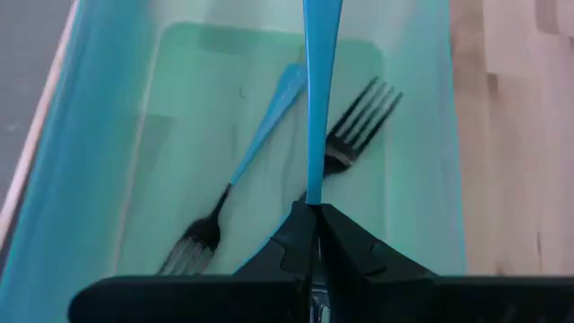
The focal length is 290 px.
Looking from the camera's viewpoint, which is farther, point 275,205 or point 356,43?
point 356,43

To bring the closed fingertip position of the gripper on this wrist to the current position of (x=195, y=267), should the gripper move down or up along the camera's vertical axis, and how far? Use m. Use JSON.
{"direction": "down", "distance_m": 0.040}

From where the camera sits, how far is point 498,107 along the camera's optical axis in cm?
20.7

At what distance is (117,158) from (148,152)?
0.058 feet

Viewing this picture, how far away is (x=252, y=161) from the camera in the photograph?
18.6 cm

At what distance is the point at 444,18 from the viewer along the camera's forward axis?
220 mm

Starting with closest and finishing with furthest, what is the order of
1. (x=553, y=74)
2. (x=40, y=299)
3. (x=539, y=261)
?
(x=40, y=299) → (x=539, y=261) → (x=553, y=74)

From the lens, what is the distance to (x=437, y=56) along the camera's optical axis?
0.212 metres

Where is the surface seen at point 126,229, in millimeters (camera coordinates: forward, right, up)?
(171, -97, -38)

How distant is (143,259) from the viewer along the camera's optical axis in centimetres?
16.8

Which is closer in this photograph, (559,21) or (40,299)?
(40,299)

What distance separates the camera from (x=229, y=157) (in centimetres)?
18.6

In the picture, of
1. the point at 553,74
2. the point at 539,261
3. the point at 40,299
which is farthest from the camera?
the point at 553,74

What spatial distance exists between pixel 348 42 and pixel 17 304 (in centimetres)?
25.7

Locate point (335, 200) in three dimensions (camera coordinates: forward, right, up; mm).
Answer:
(185, 29, -23)

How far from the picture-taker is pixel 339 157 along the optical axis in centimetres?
18.7

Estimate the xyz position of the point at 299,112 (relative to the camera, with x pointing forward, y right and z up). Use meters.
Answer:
(0.196, 0.006, 0.035)

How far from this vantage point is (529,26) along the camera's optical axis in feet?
0.737

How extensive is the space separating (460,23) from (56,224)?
30.7cm

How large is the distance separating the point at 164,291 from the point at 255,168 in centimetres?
15.1

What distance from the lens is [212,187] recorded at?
18.0 centimetres

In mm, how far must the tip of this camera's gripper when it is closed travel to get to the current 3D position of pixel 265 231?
75

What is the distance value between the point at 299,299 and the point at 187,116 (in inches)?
6.89

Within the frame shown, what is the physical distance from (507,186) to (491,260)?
5.2 cm

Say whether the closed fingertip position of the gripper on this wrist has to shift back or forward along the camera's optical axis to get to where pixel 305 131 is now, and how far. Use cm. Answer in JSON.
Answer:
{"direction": "forward", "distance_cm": 8.4}

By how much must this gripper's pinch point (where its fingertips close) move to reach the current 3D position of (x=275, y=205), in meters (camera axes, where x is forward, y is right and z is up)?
(0.071, -0.019, -0.007)

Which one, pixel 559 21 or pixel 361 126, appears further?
pixel 559 21
